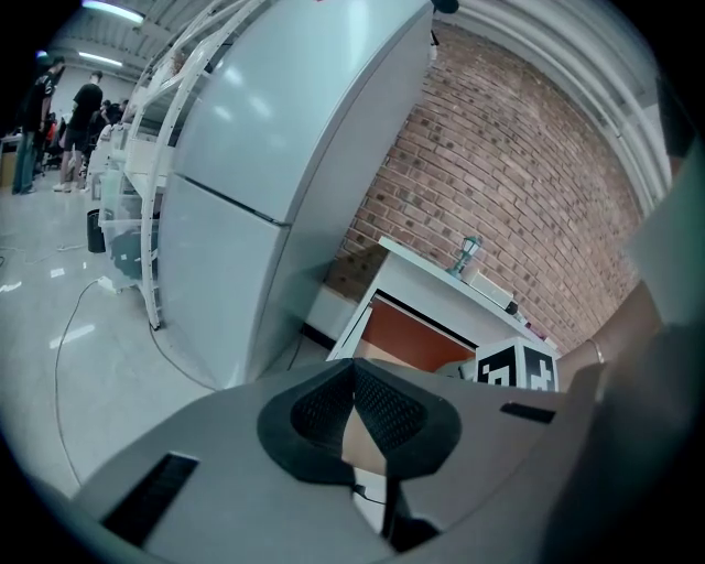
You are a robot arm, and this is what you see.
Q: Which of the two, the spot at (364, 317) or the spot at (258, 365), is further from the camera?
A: the spot at (258, 365)
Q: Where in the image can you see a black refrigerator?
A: I don't see a black refrigerator.
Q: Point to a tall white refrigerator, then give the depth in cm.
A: (275, 165), 23.9 centimeters
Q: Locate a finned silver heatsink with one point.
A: I don't see the finned silver heatsink anywhere in the frame.
